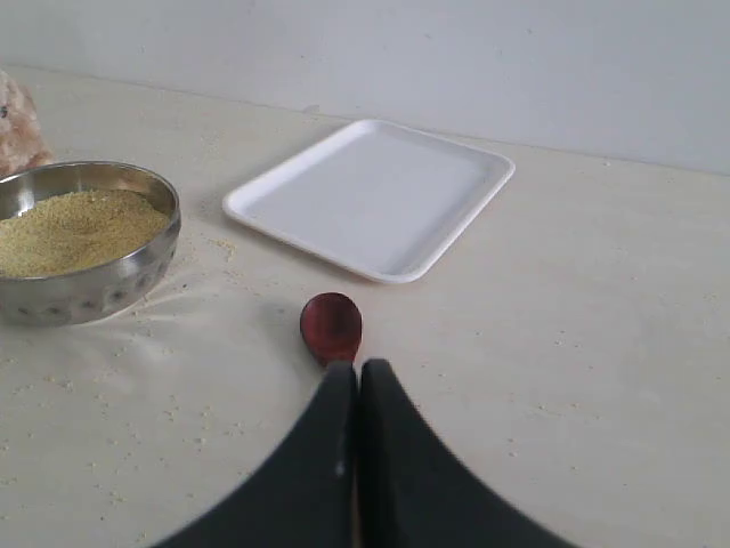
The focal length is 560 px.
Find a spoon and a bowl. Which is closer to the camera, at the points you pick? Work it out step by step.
Spoon: at (331, 329), depth ≈ 37.2 cm
Bowl: at (92, 291), depth ≈ 32.8 cm
Depths: 32.8 < 37.2
Answer: bowl
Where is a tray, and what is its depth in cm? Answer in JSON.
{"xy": [371, 195], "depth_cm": 53.9}
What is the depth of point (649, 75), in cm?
58.1
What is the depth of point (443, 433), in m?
0.324
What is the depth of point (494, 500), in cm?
7.0
